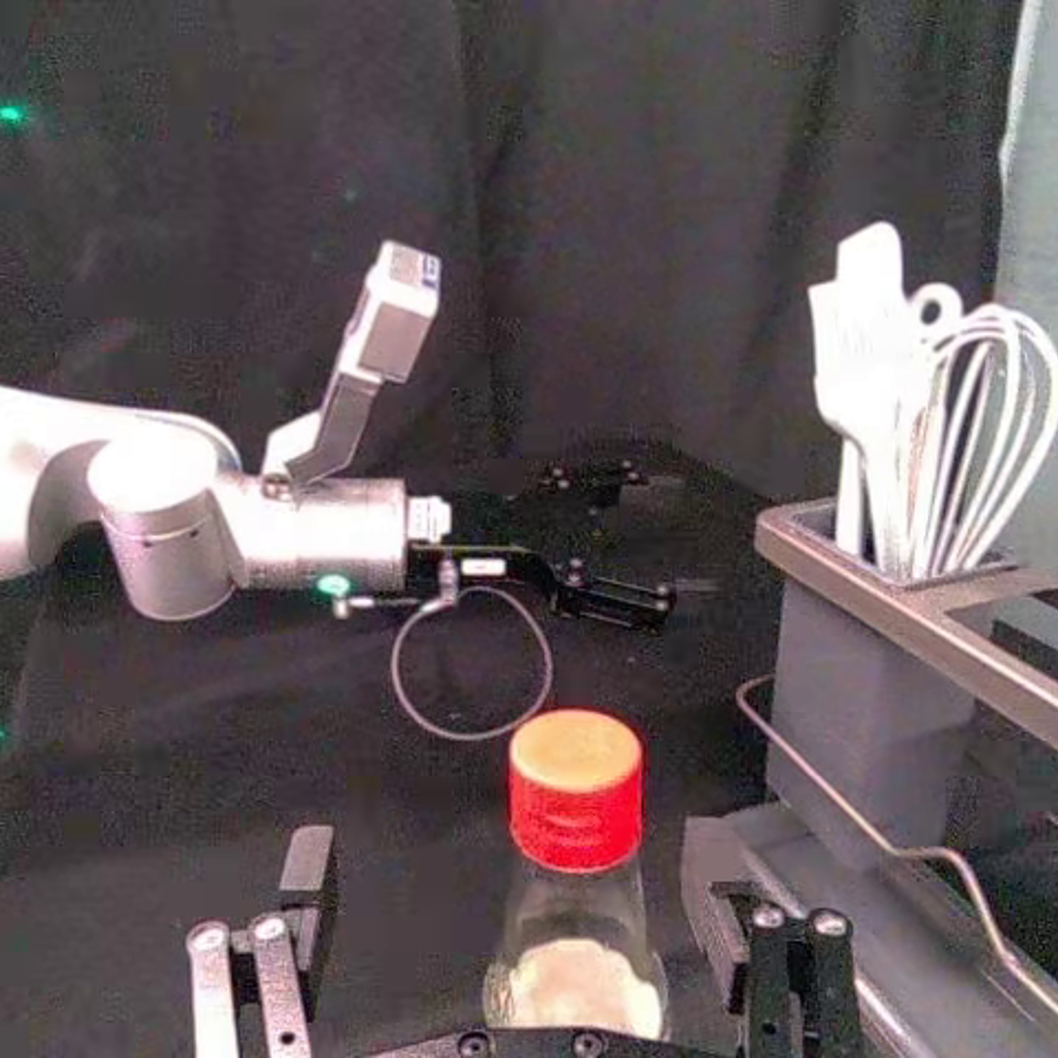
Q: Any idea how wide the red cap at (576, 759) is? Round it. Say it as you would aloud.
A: three centimetres
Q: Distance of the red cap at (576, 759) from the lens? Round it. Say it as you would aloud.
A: nineteen centimetres
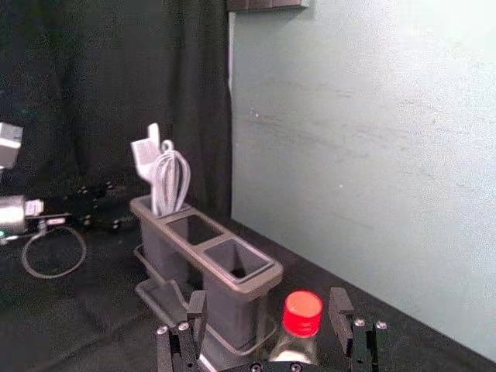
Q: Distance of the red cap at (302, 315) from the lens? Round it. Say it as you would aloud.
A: twenty-four centimetres
